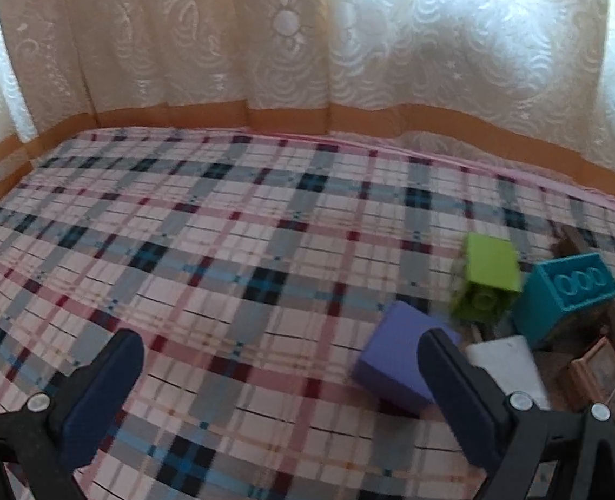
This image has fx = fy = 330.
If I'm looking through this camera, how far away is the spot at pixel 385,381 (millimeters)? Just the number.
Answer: 129
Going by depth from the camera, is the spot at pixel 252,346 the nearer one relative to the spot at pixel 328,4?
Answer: yes
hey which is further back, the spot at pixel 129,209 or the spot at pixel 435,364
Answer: spot at pixel 129,209
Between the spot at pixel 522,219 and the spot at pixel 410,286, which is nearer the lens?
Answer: spot at pixel 410,286
